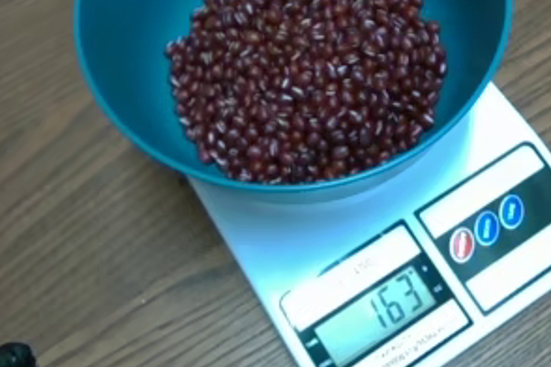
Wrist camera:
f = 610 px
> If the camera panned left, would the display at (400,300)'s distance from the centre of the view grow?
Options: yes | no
yes
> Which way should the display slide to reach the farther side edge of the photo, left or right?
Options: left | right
left
